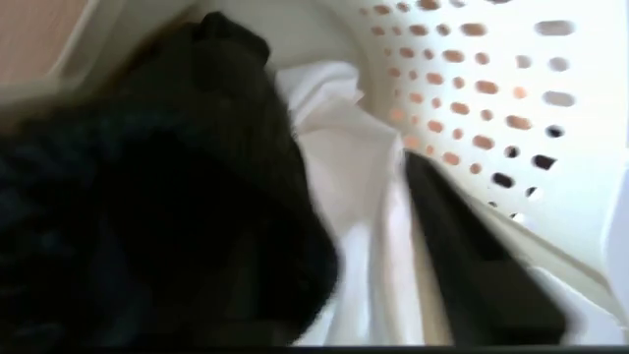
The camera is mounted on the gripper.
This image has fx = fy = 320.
For this image, determine the depth of point x=17, y=58. A rough figure will do.
Answer: It's roughly 0.32m from the lens.
Checking: how far is point x=59, y=57 from point x=17, y=58? A rough figure will do.
Answer: Straight line: 0.04m.
Using depth, how far is point x=16, y=80 from point x=25, y=16? A rough figure will do.
Answer: That's roughly 0.06m.
